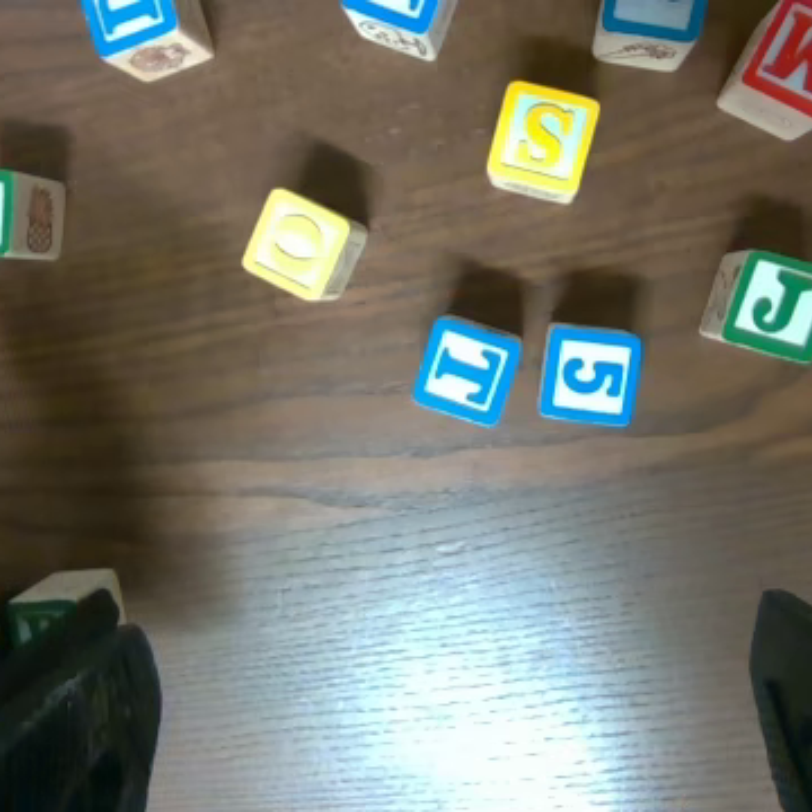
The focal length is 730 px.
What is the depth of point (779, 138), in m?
0.248
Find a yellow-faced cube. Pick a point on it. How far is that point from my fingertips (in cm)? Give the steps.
Where the fingertips would meet: pixel (428, 671), depth: about 9.5 cm
Yellow-faced cube: pixel (551, 116), depth: about 22.8 cm
Ahead = object depth - fingertip depth = 22.8 - 9.5 = 13.3 cm
Right of the fingertips: about 3.8 cm
Down from the fingertips: about -12.4 cm
Distance = sqrt(ahead^2 + right^2 + down^2) = sqrt(13.3^2 + 3.8^2 + (-12.4)^2) = 18.6 cm
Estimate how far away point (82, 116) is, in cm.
28.0
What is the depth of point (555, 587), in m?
0.284
